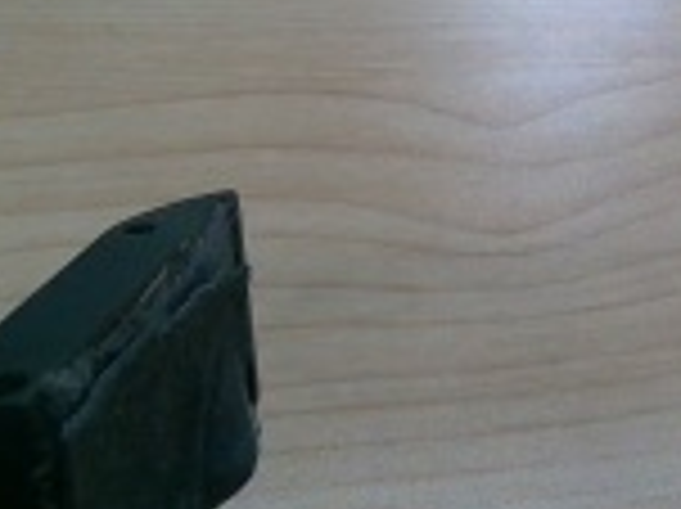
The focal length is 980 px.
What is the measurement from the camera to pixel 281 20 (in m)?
0.190

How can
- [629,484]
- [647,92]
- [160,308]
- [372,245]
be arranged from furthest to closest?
[647,92], [372,245], [629,484], [160,308]

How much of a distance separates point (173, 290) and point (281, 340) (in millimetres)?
59

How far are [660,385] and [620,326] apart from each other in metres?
0.011

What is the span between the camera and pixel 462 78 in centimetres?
17.7

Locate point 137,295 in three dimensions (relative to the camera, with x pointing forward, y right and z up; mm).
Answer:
(80, -15, -3)

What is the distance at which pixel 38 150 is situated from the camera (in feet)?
0.558

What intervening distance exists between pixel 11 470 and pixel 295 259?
8.6 cm

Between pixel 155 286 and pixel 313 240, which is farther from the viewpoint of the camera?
pixel 313 240

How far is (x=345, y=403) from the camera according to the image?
0.135 metres

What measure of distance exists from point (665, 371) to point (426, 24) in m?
0.086

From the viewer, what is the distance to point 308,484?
0.421ft

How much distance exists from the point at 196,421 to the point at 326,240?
0.069m

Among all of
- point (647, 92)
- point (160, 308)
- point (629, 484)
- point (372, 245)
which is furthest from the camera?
point (647, 92)

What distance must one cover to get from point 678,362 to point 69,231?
0.304ft

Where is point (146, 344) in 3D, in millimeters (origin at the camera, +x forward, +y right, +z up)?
(78, -14, -7)

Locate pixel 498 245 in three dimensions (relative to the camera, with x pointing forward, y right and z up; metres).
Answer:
(0.151, 0.025, 0.001)

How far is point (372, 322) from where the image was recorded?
144mm

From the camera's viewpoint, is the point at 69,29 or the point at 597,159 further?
the point at 69,29

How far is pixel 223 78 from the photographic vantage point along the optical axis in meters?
0.180

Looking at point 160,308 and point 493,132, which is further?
point 493,132

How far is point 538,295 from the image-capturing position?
0.475 ft

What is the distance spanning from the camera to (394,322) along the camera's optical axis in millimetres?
143
